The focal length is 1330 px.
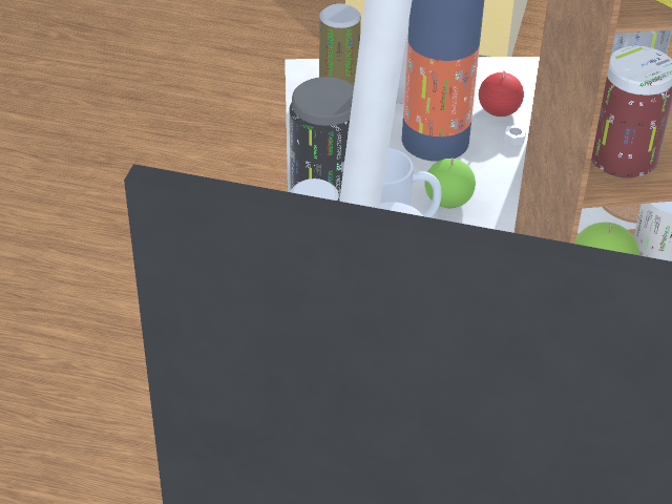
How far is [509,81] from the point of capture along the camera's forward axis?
1.742m

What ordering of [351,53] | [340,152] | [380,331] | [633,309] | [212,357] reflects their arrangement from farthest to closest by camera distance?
[351,53] → [340,152] → [212,357] → [380,331] → [633,309]

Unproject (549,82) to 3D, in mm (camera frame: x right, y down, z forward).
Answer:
(221, -176, 1383)

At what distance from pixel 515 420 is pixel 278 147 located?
6.223ft

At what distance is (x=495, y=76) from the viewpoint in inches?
68.90

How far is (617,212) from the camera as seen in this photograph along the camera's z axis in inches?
64.17

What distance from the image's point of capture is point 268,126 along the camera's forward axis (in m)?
2.968

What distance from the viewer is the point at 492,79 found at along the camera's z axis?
1746 mm

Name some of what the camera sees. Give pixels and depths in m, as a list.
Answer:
- jar (634, 111): 1.290 m
- nut (515, 135): 1.723 m
- can (339, 42): 1.707 m

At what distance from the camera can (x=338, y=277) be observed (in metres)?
1.015

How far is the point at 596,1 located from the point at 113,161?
180.8 centimetres

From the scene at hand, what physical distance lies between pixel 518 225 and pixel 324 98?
271 millimetres

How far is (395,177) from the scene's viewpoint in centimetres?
156.4

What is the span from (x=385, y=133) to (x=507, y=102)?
0.556m

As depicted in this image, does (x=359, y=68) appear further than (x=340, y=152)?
No

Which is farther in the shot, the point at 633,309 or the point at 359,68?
the point at 359,68

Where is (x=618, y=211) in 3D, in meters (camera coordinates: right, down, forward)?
(0.346, -0.049, 1.631)

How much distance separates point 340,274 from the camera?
1.012m
